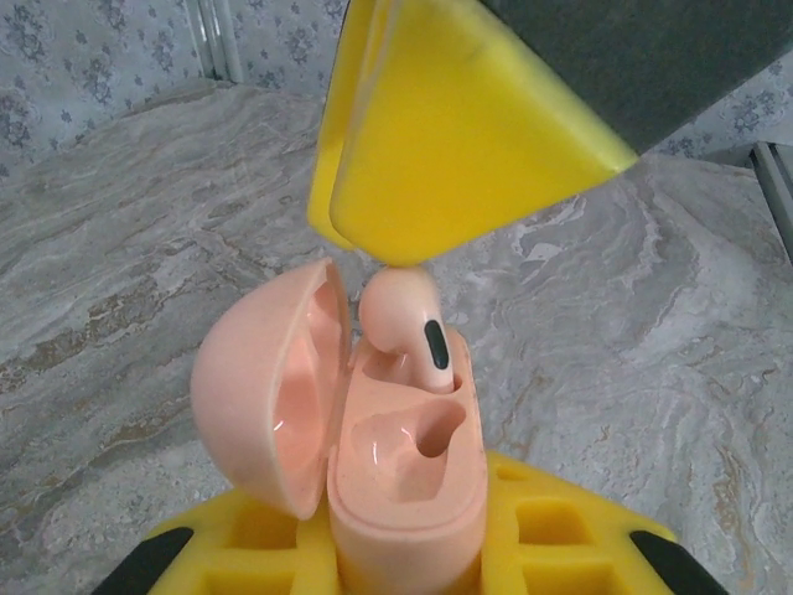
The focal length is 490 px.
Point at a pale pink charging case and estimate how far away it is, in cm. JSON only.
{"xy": [299, 418], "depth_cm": 6.3}
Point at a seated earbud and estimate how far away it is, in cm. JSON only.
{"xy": [400, 304], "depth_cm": 7.4}
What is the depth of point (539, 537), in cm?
6.9
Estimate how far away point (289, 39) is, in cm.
67.6
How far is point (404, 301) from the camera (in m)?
0.074
